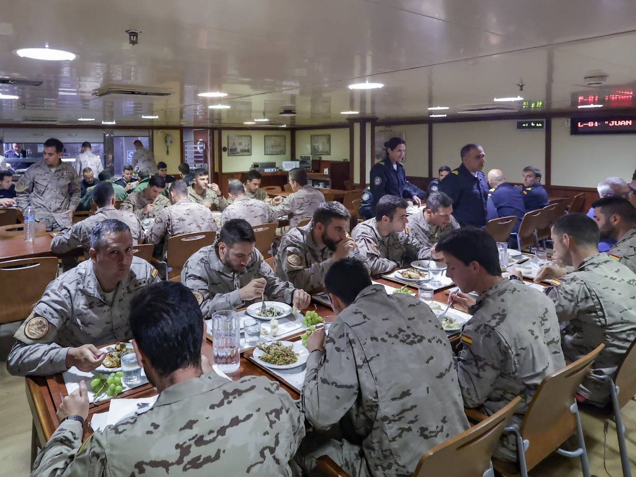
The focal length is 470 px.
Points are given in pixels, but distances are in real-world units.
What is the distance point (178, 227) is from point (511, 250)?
3291 millimetres

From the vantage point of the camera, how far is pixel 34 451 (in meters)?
2.14

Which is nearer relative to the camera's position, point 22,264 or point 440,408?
point 440,408

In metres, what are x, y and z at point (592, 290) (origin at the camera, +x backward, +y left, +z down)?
(-2.37, -1.38, 0.26)

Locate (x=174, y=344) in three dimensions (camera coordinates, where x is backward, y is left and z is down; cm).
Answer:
(-131, 40, 29)

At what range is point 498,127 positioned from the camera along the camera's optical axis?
10248 mm

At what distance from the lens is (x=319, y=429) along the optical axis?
1.62 meters

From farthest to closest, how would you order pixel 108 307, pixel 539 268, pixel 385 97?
pixel 385 97
pixel 539 268
pixel 108 307

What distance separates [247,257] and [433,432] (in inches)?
60.9

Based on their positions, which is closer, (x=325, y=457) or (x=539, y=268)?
(x=325, y=457)

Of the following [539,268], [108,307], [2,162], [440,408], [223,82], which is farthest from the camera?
[2,162]

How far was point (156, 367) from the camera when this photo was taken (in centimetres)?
131

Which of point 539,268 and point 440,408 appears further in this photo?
point 539,268

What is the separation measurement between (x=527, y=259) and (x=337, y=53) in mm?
2312

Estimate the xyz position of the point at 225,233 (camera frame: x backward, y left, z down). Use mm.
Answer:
(-2750, 536, -29)

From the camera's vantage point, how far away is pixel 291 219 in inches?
254

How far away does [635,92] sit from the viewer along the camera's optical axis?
5.41 metres

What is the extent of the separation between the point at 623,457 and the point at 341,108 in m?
5.99

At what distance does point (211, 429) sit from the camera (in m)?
1.15

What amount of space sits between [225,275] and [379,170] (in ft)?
10.7

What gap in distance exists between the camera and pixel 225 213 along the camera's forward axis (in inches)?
223

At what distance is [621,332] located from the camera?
237 cm

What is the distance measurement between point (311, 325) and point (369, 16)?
149cm
